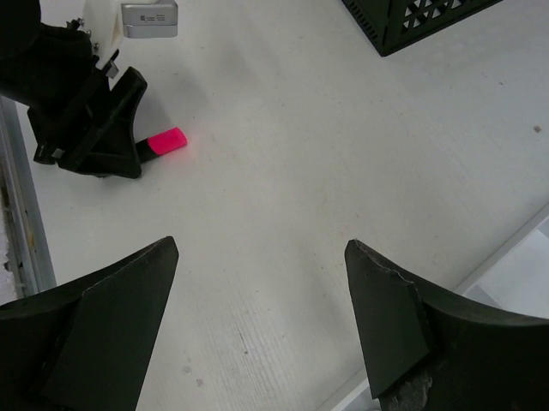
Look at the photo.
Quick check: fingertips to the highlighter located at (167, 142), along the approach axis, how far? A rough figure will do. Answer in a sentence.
The axial distance from the jaws to the highlighter located at (167, 142) is 8 inches.
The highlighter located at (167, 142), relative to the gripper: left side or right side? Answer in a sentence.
Relative to the gripper, the highlighter located at (167, 142) is on the left.
